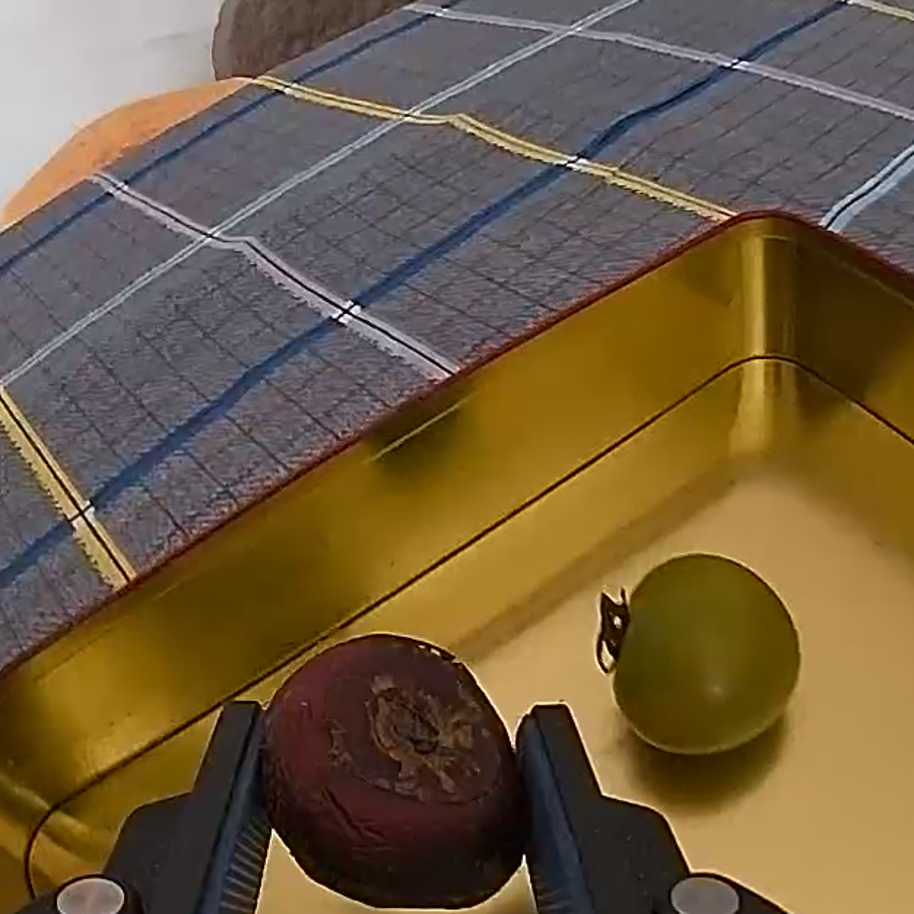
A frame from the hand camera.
Suppose a person claims the dark maroon round fruit @ (394, 789) is closer to the lens than the green fruit @ (703, 651). Is that person wrong or right?

right

If the robot kept only the right half of the image, would the green fruit @ (703, 651) still be visible?

yes

If a cover slid in from the right edge of the image, would the green fruit @ (703, 651) be hidden before or after the dark maroon round fruit @ (394, 789)?

before

If the camera moved only as far as the green fruit @ (703, 651) is away, would it still fall short of the dark maroon round fruit @ (394, 789)?

no

